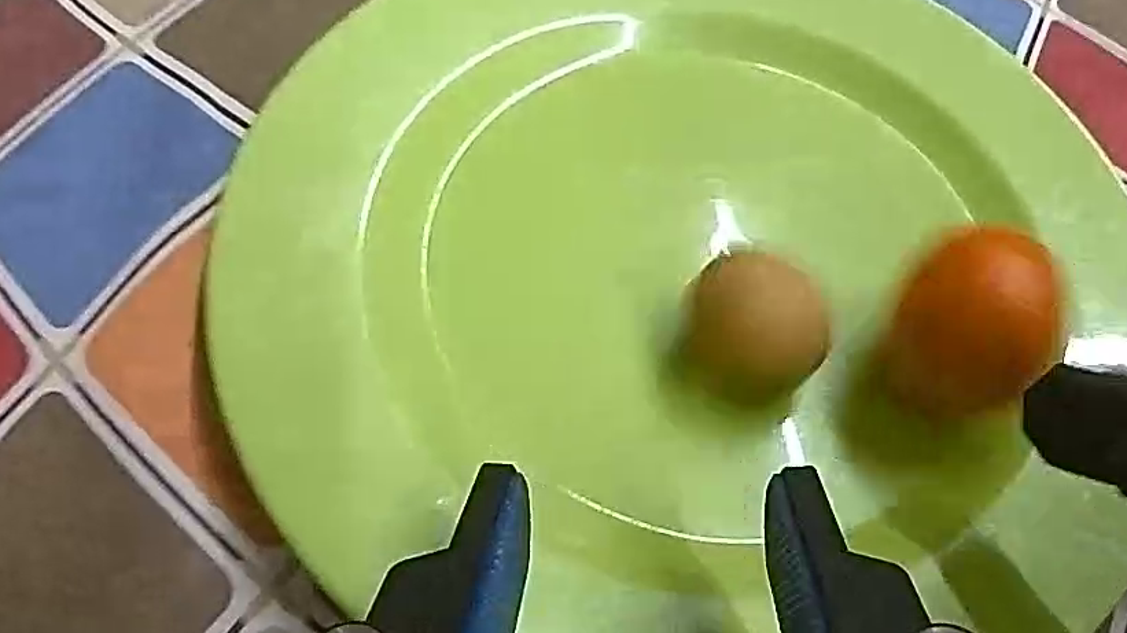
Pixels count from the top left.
Answer: to be horizontally centred in the photo, the orange fruit at pixel (972, 330) moves left.
Moving the orange fruit at pixel (972, 330) over to the green plate at pixel (477, 206) requires a horizontal shift in the frame to the left.
In this photo, the way the orange fruit at pixel (972, 330) must go, left or right, to reach the brown round fruit at pixel (759, 324) is left.
